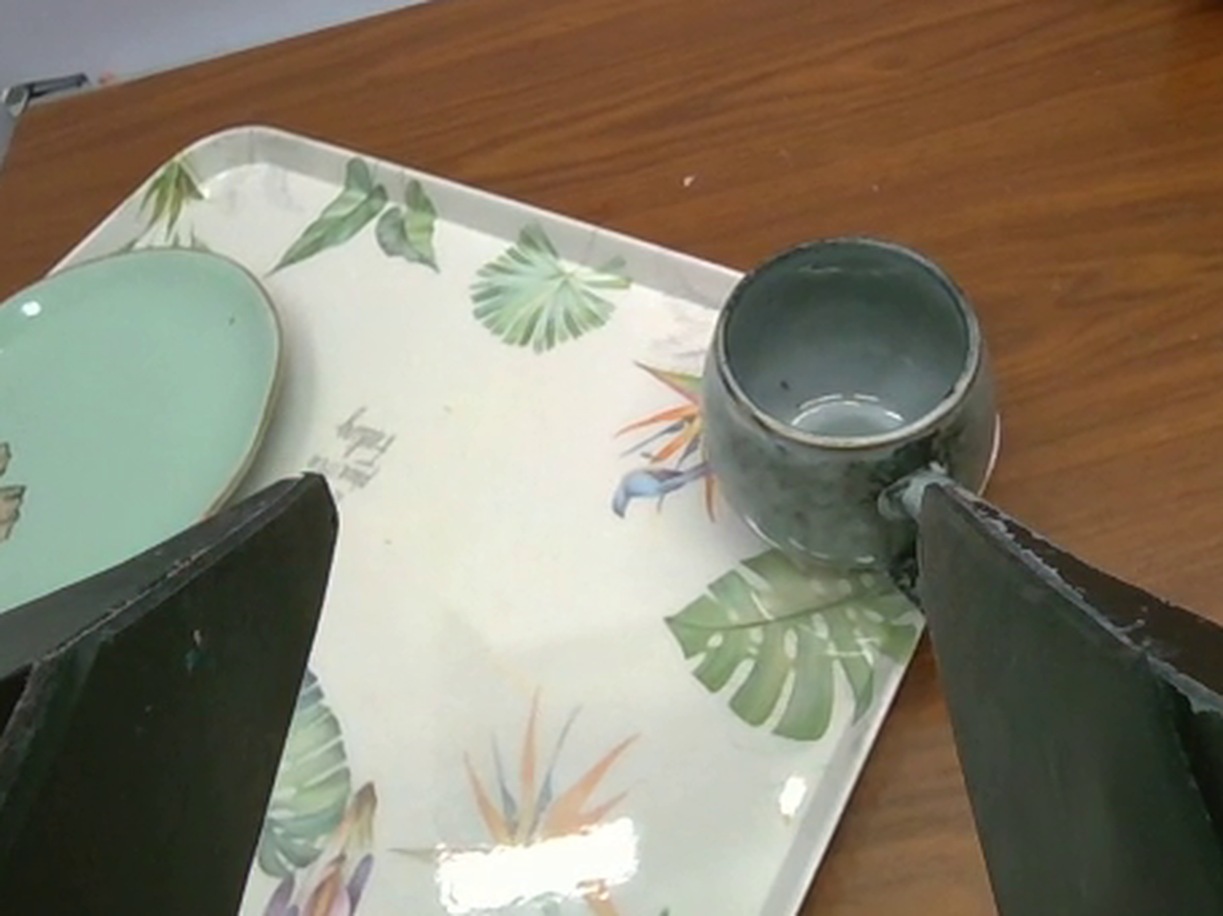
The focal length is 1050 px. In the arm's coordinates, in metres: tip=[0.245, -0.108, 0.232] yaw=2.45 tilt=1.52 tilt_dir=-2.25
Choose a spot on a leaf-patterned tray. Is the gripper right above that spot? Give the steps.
Leaf-patterned tray: at (588, 717)
Going straight down, the gripper lands at: (783, 862)
Gap right in the image ≈ -0.062 m
Gap up in the image ≈ 0.047 m
Image right, in the arm's axes = (cos(yaw), sin(yaw)) = (cos(2.45), sin(2.45)) = (-0.770, 0.638)
Image up, in the arm's axes = (-sin(yaw), cos(yaw)) = (-0.638, -0.770)
Move = gap right × image right + gap up × image up = -0.062 × (-0.770, 0.638) + 0.047 × (-0.638, -0.770) = (0.018, -0.076) m
Goal = tip + move = (0.245, -0.108) + (0.018, -0.076) = (0.263, -0.184) m
Distance to move = √(0.018² + (-0.076)²) = 0.078 m
Lined up (within 0.02 m)? 0.078 ≥ 0.02, so no
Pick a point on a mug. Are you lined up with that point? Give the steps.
Mug: at (852, 389)
Going straight down, the gripper lands at: (783, 862)
Gap right in the image ≈ 0.038 m
Gap up in the image ≈ 0.156 m
Image right, in the arm's axes = (cos(yaw), sin(yaw)) = (cos(2.45), sin(2.45)) = (-0.770, 0.638)
Image up, in the arm's axes = (-sin(yaw), cos(yaw)) = (-0.638, -0.770)
Move = gap right × image right + gap up × image up = 0.038 × (-0.770, 0.638) + 0.156 × (-0.638, -0.770) = (-0.129, -0.096) m
Goal = tip + move = (0.245, -0.108) + (-0.129, -0.096) = (0.116, -0.204) m
Distance to move = √((-0.129)² + (-0.096)²) = 0.161 m
Lined up (within 0.02 m)? 0.161 ≥ 0.02, so no
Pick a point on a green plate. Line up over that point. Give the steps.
Green plate: at (90, 421)
Going straight down, the gripper lands at: (783, 862)
Gap right in the image ≈ -0.291 m
Gap up in the image ≈ 0.186 m
Image right, in the arm's axes = (cos(yaw), sin(yaw)) = (cos(2.45), sin(2.45)) = (-0.770, 0.638)
Image up, in the arm's axes = (-sin(yaw), cos(yaw)) = (-0.638, -0.770)
Move = gap right × image right + gap up × image up = -0.291 × (-0.770, 0.638) + 0.186 × (-0.638, -0.770) = (0.105, -0.329) m
Goal = tip + move = (0.245, -0.108) + (0.105, -0.329) = (0.350, -0.437) m
Distance to move = √(0.105² + (-0.329)²) = 0.345 m
Lined up before moving (within 0.02 m)? 0.345 ≥ 0.02, so no
